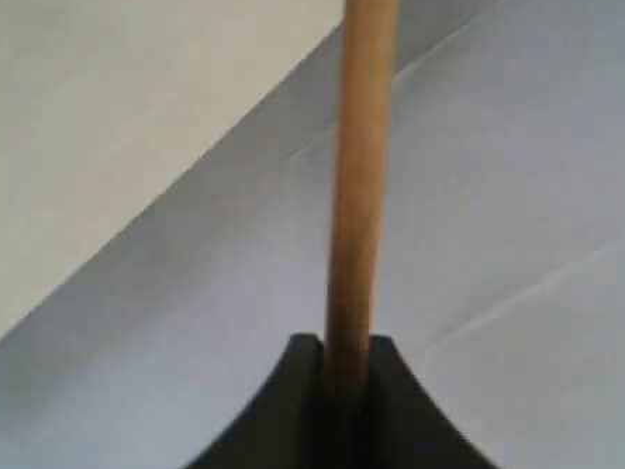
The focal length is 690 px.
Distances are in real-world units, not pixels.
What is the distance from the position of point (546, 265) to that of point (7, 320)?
1.592 ft

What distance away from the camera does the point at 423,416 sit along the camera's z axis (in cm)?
8.9

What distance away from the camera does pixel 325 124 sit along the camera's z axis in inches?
31.30

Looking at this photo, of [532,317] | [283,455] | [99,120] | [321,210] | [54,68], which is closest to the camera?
[283,455]

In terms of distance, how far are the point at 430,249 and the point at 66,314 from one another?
0.451 metres

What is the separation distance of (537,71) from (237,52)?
0.374 metres

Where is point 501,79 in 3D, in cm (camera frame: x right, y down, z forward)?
(20.0, -16.4, 72.7)

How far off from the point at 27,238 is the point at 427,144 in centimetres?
41.7

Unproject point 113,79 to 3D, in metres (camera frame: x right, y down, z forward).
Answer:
(-0.123, -0.096, 0.429)

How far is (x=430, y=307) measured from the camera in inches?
27.65

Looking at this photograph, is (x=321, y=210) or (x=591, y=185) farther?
(x=321, y=210)

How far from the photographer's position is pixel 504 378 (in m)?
0.661

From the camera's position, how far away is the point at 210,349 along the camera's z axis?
0.781m

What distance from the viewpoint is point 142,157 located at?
1.662 ft

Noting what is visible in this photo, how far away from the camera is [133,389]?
0.804 m

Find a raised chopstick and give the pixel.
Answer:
(359,113)

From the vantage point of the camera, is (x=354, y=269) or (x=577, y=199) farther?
(x=577, y=199)

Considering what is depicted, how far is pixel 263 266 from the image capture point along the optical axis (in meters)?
0.782
